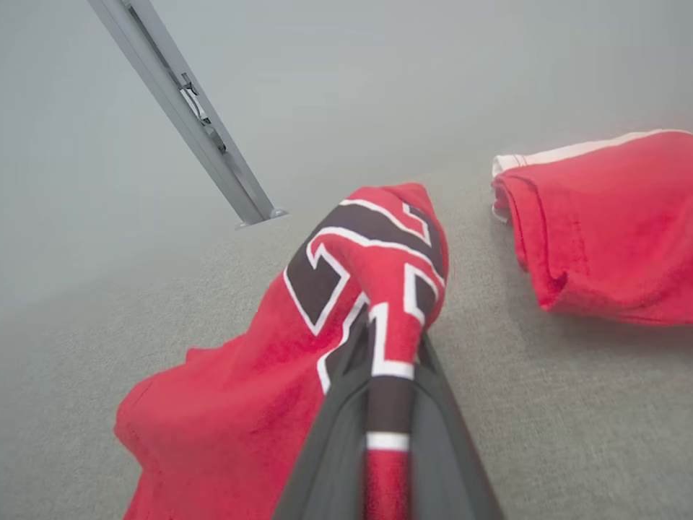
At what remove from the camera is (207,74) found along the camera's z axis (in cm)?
59.8

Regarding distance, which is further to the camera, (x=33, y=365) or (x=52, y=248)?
(x=52, y=248)

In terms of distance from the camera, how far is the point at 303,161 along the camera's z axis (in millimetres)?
668

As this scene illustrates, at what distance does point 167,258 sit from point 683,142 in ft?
1.581

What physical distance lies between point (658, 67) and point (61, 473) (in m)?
0.831

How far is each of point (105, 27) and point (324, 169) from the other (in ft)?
1.208

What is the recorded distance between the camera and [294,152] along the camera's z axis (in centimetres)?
66.0

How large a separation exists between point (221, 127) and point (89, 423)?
0.518 m

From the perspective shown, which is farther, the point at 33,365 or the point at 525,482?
the point at 33,365

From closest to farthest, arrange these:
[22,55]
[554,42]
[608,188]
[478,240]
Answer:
[608,188], [478,240], [554,42], [22,55]

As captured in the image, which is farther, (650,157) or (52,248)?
(52,248)

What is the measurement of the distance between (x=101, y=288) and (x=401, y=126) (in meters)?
0.487

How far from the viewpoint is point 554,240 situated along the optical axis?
0.512 feet

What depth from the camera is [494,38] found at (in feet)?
1.702

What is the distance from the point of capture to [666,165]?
18.9 cm

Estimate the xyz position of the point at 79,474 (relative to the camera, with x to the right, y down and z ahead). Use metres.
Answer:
(-0.162, 0.130, 0.218)

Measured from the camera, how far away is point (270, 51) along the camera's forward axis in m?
0.568

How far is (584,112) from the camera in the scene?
55.9 cm

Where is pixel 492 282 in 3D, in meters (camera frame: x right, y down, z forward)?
(0.092, 0.014, 0.216)

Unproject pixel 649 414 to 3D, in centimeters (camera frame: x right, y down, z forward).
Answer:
(12.9, 6.5, 13.2)

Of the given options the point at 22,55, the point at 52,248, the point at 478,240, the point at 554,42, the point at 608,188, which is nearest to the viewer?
the point at 608,188

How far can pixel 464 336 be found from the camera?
0.192 m

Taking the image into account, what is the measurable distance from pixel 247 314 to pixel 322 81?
0.443 metres
